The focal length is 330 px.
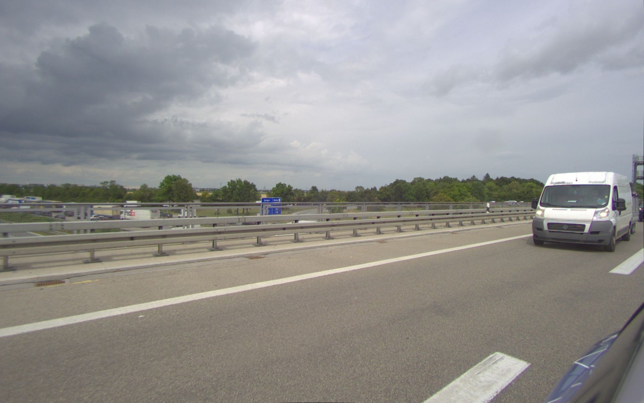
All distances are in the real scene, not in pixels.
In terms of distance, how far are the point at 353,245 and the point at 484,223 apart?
11068mm

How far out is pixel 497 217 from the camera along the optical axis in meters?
22.4

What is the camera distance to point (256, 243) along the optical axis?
9.45 m

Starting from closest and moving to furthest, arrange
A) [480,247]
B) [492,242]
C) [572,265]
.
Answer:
1. [572,265]
2. [480,247]
3. [492,242]

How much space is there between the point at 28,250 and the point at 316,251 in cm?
608

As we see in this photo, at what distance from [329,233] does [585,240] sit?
7806mm

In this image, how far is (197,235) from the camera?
809cm

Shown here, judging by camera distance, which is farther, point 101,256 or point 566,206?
point 566,206

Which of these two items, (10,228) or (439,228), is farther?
(439,228)

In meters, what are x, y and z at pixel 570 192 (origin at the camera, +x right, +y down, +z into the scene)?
(8.93, -0.16, 11.76)

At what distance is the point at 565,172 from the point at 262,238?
10.6 metres

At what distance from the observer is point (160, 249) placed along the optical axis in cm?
844

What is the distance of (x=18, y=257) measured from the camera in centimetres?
694

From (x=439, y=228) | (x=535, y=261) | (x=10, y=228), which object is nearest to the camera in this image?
(x=10, y=228)

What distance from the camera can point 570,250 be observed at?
9.71 metres

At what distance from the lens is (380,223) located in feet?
41.1

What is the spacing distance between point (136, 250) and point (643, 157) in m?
91.6

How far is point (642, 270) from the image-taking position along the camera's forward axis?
6974 millimetres

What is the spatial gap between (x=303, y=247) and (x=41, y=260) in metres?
5.89

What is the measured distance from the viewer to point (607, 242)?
9438mm

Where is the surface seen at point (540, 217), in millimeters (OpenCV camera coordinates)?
(7168, 626, 10719)

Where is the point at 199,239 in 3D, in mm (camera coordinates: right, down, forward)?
(-2878, 995, 8124)
